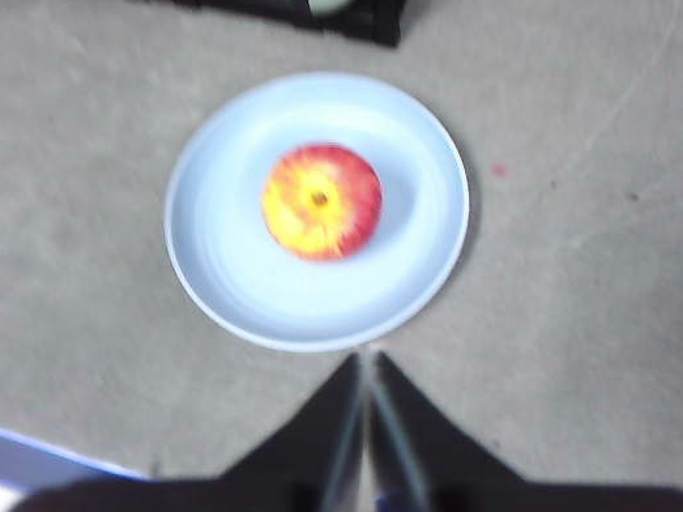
| nearer of the spot at pixel (508, 476) and the spot at pixel (426, 18) | spot at pixel (508, 476) |
| range to the spot at pixel (39, 213) (cm) | 43 |
| depth to the spot at pixel (128, 139) (cm) | 45 |
| depth reading for the spot at pixel (474, 127) (cm) | 42 |
| range to the spot at pixel (157, 225) (cm) | 42 |
| 3D dist the spot at pixel (474, 127) to the spot at pixel (128, 139) (cm) | 26 |
